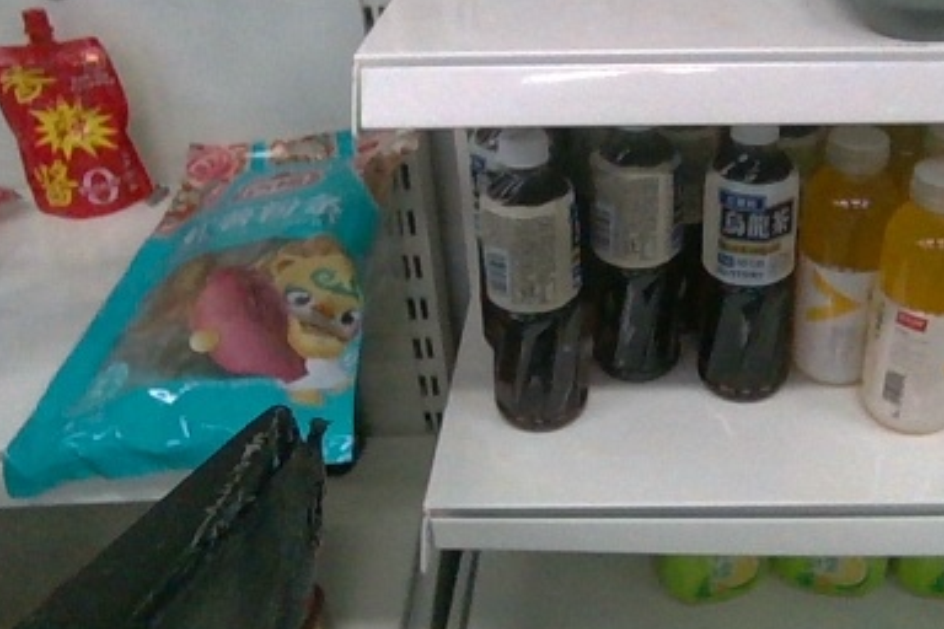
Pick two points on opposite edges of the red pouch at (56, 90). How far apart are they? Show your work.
Physical size ≈ 17.2 cm
Edges: (25, 13), (106, 211)
Size in pixels = √((106 - 25)² + (211 - 13)²) = 214 px
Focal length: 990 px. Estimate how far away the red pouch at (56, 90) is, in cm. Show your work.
Depth = focal length × physical size / size in pixels = 990 × 17.2 / 214 = 79.6 cm
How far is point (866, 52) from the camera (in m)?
0.471
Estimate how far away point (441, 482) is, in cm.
63.9
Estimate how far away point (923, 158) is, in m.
0.663
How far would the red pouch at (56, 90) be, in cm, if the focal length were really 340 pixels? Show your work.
Depth = focal length × physical size / size in pixels = 340 × 17.2 / 214 = 27.3 cm
